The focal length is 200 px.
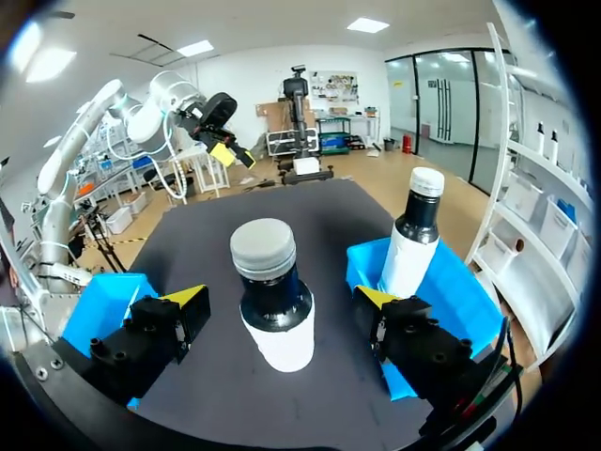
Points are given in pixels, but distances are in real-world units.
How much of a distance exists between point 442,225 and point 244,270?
6.869ft

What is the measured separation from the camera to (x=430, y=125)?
2.82 meters

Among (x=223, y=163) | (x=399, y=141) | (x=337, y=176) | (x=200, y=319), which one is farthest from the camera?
(x=399, y=141)

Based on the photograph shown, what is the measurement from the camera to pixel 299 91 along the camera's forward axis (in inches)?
79.23

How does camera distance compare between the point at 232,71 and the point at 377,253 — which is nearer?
the point at 377,253

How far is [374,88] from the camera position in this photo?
3572mm

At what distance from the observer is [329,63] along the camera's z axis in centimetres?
322.7

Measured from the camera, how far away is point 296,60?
10.339 feet

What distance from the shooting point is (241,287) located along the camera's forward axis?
0.33 metres

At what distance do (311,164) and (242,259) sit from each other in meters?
2.48

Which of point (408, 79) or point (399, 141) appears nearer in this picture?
point (408, 79)

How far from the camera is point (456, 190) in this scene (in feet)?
6.81

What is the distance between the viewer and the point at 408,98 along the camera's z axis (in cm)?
309.2

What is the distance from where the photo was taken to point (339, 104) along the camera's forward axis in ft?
12.33

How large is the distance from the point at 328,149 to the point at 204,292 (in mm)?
3961

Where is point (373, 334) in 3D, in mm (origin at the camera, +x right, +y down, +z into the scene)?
(38, 52, 73)

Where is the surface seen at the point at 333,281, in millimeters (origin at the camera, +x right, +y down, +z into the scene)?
(75, 104, 321)

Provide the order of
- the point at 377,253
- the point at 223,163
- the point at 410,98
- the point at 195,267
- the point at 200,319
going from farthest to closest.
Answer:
the point at 410,98
the point at 195,267
the point at 223,163
the point at 377,253
the point at 200,319

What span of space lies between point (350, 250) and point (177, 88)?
0.50 meters

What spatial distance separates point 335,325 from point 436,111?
4139mm

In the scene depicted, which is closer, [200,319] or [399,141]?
[200,319]

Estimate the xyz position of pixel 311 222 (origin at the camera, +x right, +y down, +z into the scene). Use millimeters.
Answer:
(53, 6, 482)

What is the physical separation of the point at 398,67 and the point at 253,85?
3267 mm
